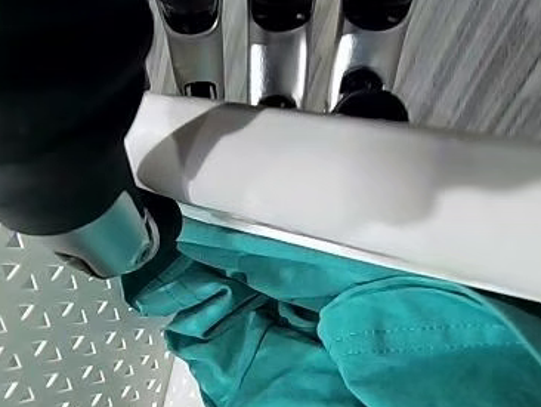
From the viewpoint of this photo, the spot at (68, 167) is 0.062 m away.
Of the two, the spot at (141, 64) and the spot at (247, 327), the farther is the spot at (247, 327).
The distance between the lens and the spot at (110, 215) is 0.079 m.
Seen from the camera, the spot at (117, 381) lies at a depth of 0.194 m.
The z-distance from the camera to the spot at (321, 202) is 0.088 m.
